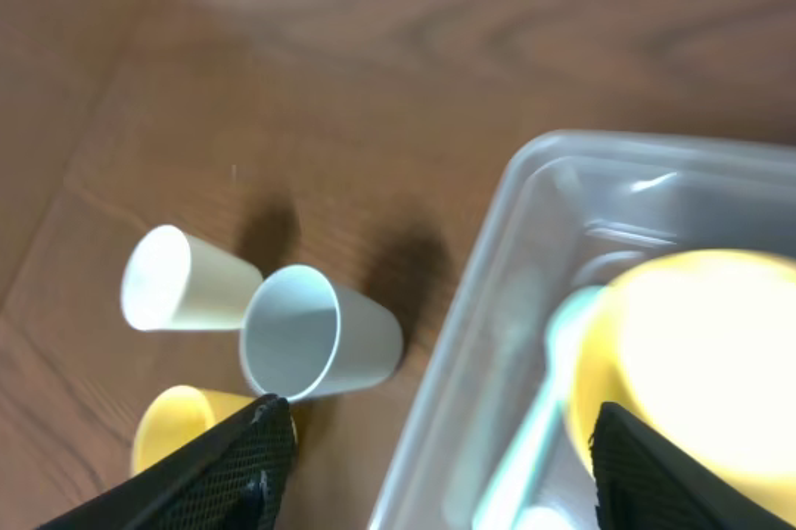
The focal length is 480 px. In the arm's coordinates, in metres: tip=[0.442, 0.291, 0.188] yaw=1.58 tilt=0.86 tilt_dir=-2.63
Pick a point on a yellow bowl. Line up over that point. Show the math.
Yellow bowl: pixel (751, 354)
Going straight down, the gripper lands at: (585, 423)
Gap right in the picture ≈ 0.066 m
Gap up in the picture ≈ 0.028 m
Picture right, in the arm's axes = (cos(yaw), sin(yaw)) = (cos(1.58), sin(1.58)) = (-0.009, 1.000)
Picture up, in the arm's axes = (-sin(yaw), cos(yaw)) = (-1.000, -0.009)
Move = gap right × picture right + gap up × picture up = 0.066 × (-0.009, 1.000) + 0.028 × (-1.000, -0.009) = (-0.029, 0.066) m
New position = tip + move = (0.442, 0.291) + (-0.029, 0.066) = (0.413, 0.357) m
Length of the move = √((-0.029)² + 0.066²) = 0.072 m
Lined up already (within 0.02 m)? 0.072 ≥ 0.02, so no
